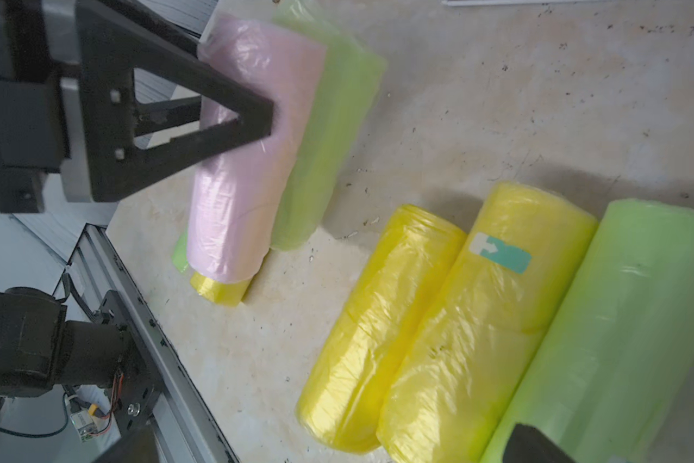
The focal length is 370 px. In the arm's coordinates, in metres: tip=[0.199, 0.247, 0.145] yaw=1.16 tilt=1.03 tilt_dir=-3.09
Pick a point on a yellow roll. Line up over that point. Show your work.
Yellow roll: at (491, 311)
Where the gripper would land: (459, 421)
Gap right in the picture ≈ 0.021 m
Gap up in the picture ≈ 0.042 m
Picture right, in the arm's axes = (cos(yaw), sin(yaw)) = (cos(1.16), sin(1.16)) = (0.399, 0.917)
Picture up, in the arm's axes = (-sin(yaw), cos(yaw)) = (-0.917, 0.399)
Move = gap right × picture right + gap up × picture up = 0.021 × (0.399, 0.917) + 0.042 × (-0.917, 0.399) = (-0.030, 0.036) m
Goal = tip + move = (0.199, 0.247) + (-0.030, 0.036) = (0.169, 0.283) m
Length of the move = √((-0.030)² + 0.036²) = 0.047 m
Lined up before moving (within 0.02 m)? 0.047 ≥ 0.02, so no
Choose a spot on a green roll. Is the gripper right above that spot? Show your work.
Green roll: at (665, 266)
Where the gripper would land: (459, 421)
Gap right in the picture ≈ 0.083 m
Gap up in the picture ≈ 0.050 m
Picture right, in the arm's axes = (cos(yaw), sin(yaw)) = (cos(1.16), sin(1.16)) = (0.399, 0.917)
Picture up, in the arm's axes = (-sin(yaw), cos(yaw)) = (-0.917, 0.399)
Move = gap right × picture right + gap up × picture up = 0.083 × (0.399, 0.917) + 0.050 × (-0.917, 0.399) = (-0.013, 0.096) m
Goal = tip + move = (0.199, 0.247) + (-0.013, 0.096) = (0.186, 0.343) m
Length of the move = √((-0.013)² + 0.096²) = 0.097 m
Lined up (within 0.02 m)? 0.097 ≥ 0.02, so no
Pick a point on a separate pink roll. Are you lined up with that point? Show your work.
Separate pink roll: at (267, 57)
Where the gripper would land: (459, 421)
Gap right in the picture ≈ -0.028 m
Gap up in the picture ≈ 0.130 m
Picture right, in the arm's axes = (cos(yaw), sin(yaw)) = (cos(1.16), sin(1.16)) = (0.399, 0.917)
Picture up, in the arm's axes = (-sin(yaw), cos(yaw)) = (-0.917, 0.399)
Move = gap right × picture right + gap up × picture up = -0.028 × (0.399, 0.917) + 0.130 × (-0.917, 0.399) = (-0.130, 0.026) m
Goal = tip + move = (0.199, 0.247) + (-0.130, 0.026) = (0.069, 0.273) m
Length of the move = √((-0.130)² + 0.026²) = 0.133 m
Lined up (within 0.02 m)? 0.133 ≥ 0.02, so no
